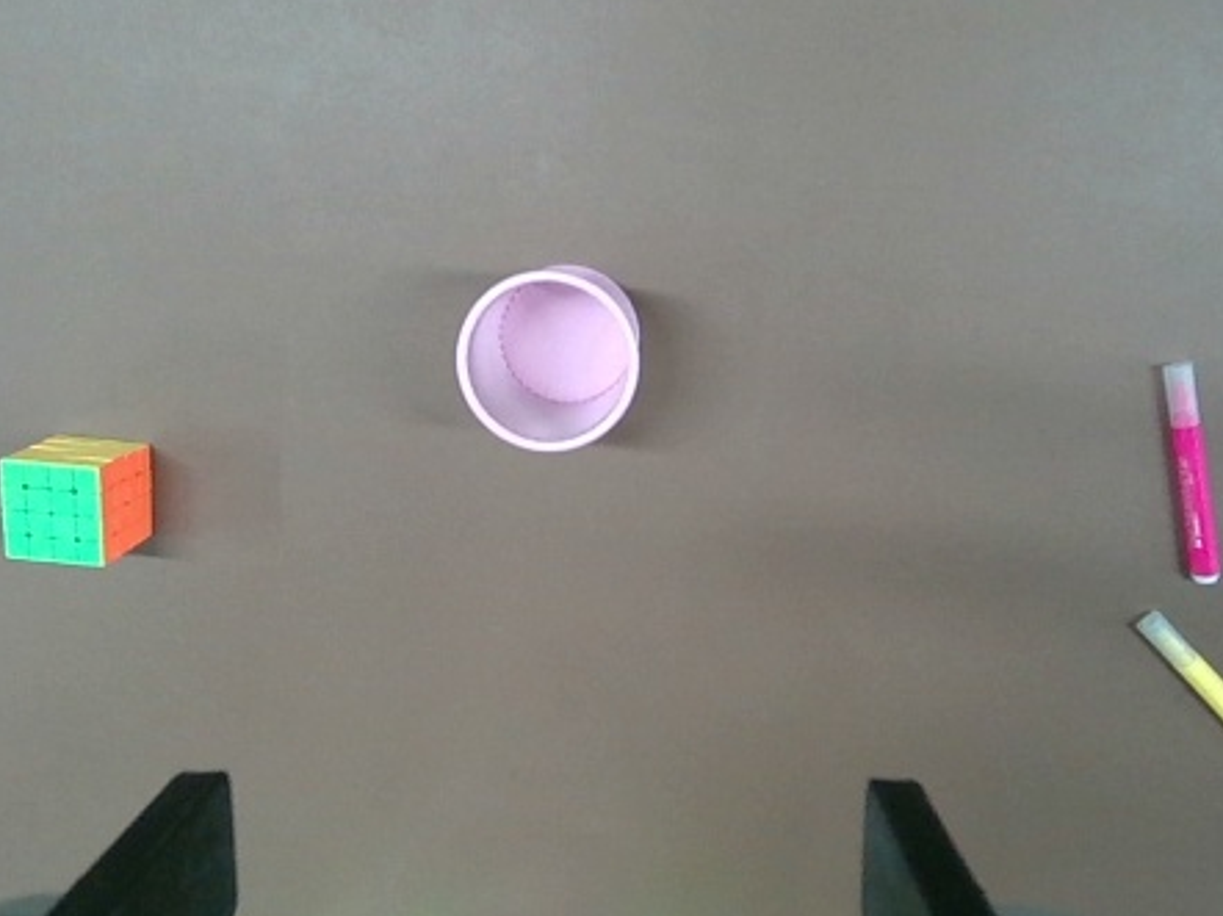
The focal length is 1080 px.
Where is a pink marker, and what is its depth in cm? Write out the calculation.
Location: (1202, 552)
Edge pixels: (1176, 363), (1204, 582)
Size in the image = √((1204 − 1176)² + (582 − 363)²) = 221 px
Real size ≈ 13.0 cm
Depth = focal length × real size ÷ size in the image = 1080 × 13.0 ÷ 221 = 63.5 cm
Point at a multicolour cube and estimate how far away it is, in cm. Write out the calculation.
Location: (76, 496)
Edge pixels: (76, 438), (76, 563)
Size in the image = 563 − 438 = 125 px
Real size ≈ 7.5 cm
Depth = focal length × real size ÷ size in the image = 1080 × 7.5 ÷ 125 = 64.8 cm
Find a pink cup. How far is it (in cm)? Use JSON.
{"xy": [549, 339], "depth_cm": 61.3}
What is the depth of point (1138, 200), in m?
0.581
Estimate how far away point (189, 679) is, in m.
0.686
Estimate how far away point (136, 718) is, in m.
0.695
